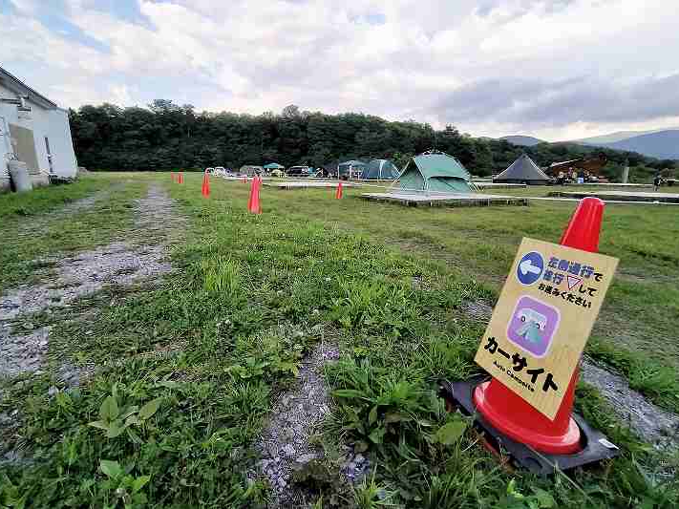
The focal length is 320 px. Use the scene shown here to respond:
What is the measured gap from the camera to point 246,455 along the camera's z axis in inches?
49.3

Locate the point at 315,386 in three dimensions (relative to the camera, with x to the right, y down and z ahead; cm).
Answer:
(-13, 70, 169)

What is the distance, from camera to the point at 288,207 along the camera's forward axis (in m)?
9.28

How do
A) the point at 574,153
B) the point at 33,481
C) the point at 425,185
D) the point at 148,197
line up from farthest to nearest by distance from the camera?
the point at 574,153 > the point at 425,185 > the point at 148,197 > the point at 33,481

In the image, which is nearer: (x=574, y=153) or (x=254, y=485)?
(x=254, y=485)

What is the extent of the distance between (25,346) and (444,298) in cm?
301

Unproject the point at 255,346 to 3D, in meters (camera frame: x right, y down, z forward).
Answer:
(-0.52, 0.56, 1.95)

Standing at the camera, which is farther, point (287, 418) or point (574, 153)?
point (574, 153)

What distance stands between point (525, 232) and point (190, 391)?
22.6ft

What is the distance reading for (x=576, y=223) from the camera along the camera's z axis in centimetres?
146

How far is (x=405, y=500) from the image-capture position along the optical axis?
3.79 feet

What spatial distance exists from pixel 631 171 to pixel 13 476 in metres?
50.9

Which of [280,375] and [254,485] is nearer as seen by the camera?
[254,485]

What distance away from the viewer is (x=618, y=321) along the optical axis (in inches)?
115

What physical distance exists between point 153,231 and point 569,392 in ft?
18.1

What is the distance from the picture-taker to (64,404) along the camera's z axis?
1366 mm

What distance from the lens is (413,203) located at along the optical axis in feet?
36.0

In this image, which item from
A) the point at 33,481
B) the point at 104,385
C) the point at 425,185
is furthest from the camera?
the point at 425,185

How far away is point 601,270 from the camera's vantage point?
1.26 m

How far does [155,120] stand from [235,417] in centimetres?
8153

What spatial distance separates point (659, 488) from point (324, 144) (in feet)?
225

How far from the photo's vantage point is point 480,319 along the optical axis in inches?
102

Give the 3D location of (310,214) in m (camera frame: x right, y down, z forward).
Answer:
(-0.78, -1.06, 8.34)
